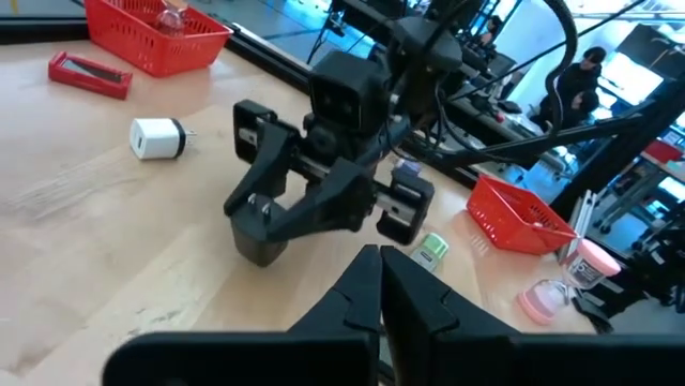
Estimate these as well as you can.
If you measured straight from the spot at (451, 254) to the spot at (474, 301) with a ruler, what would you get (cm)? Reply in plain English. Around 6.7cm, point to point.
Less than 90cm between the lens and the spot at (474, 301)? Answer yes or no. Yes
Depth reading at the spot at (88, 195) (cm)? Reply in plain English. Maybe 23.9cm.
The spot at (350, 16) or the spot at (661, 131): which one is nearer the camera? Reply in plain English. Closer: the spot at (661, 131)
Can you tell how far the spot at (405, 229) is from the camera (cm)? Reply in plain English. 26.7cm or so.
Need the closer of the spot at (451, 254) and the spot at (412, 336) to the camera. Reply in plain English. The spot at (412, 336) is the nearer one.
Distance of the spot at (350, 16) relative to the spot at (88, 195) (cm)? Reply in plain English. approx 91.8cm
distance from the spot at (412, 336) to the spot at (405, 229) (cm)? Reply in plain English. Close to 20.0cm.
